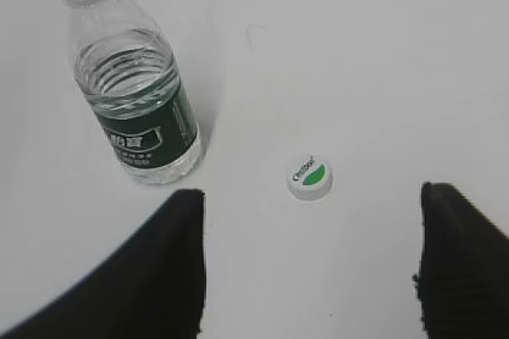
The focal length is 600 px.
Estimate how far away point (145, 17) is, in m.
0.349
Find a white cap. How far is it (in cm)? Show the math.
Pixel: (309, 173)
Edge pixels: (305, 155), (314, 199)
Size in pixels = √((314 - 305)² + (199 - 155)²) = 45 px
True size ≈ 3.2 cm
Distance = focal length · true size / size in pixels = 600 · 3.2 / 45 = 42.7 cm
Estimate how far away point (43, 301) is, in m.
0.368
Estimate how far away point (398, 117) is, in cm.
45.0
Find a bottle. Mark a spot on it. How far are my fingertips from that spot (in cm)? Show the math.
Where the fingertips would meet: pixel (313, 234), depth ≈ 12.1 cm
Bottle: pixel (122, 59), depth ≈ 34.3 cm
Forward = object depth - fingertip depth = 34.3 - 12.1 = 22.2 cm
Right of the fingertips ≈ -11.1 cm
Down from the fingertips ≈ -5.4 cm
Distance = √(forward² + right² + down²) = √(22.2² + (-11.1)² + (-5.4)²) = 25.4 cm
